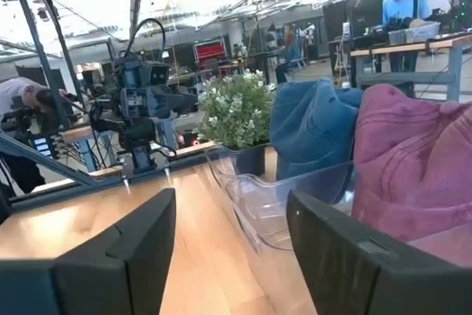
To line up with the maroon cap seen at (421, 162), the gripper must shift right.
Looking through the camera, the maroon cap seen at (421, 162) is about 0.29 m away.
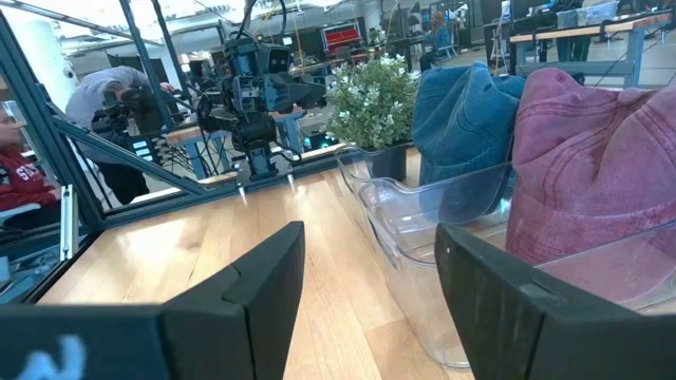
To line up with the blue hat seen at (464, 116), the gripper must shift right.
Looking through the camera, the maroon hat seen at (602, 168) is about 0.27 m away.
